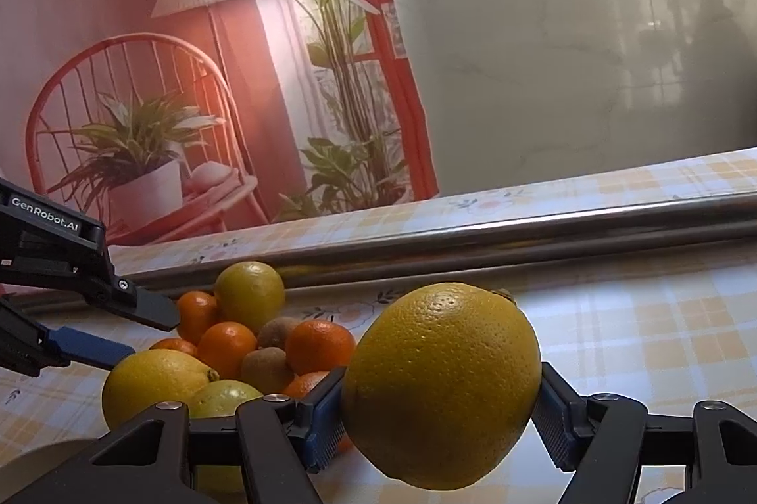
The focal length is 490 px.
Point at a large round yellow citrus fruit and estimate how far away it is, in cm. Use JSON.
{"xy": [444, 376], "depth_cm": 10.4}
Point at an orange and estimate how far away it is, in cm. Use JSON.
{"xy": [225, 344], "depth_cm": 24.6}
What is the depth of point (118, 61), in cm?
65.2
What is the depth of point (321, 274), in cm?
32.3
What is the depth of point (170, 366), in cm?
20.1
